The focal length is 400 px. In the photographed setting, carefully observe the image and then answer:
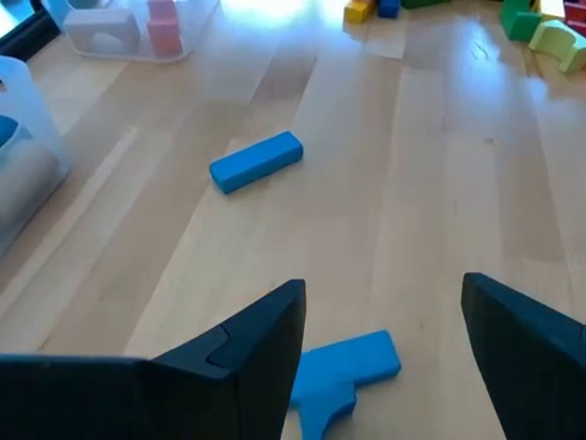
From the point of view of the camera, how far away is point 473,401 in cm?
22.2

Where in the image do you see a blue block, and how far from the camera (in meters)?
(342, 366), 0.224 meters

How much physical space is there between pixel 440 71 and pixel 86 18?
36.9 centimetres

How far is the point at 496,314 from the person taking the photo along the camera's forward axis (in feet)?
0.263

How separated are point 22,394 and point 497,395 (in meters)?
0.084

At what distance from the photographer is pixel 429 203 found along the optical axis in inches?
12.25

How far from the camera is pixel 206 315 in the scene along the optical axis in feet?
0.855

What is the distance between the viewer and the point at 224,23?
484 mm

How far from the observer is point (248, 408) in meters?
0.061

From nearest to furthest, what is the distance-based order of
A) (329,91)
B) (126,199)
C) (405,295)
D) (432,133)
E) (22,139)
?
(405,295), (22,139), (126,199), (432,133), (329,91)

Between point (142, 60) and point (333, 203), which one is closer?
point (333, 203)

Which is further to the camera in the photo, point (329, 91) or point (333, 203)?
point (329, 91)

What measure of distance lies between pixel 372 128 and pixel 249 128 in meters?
0.114

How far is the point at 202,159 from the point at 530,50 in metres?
0.407

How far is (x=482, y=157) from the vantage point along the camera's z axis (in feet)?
1.121

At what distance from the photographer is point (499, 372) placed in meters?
0.079

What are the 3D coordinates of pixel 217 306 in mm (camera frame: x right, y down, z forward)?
(-48, 56, 264)

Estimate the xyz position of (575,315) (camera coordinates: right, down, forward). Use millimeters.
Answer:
(193, 66, 249)
